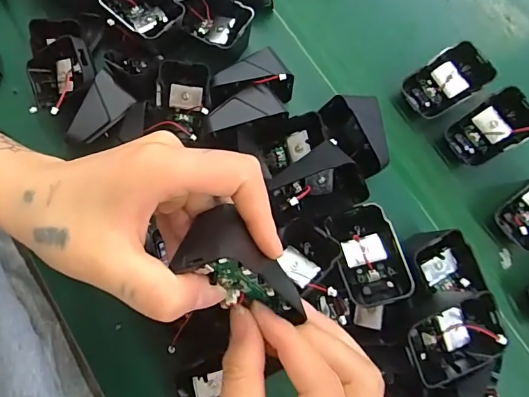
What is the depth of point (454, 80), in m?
0.358
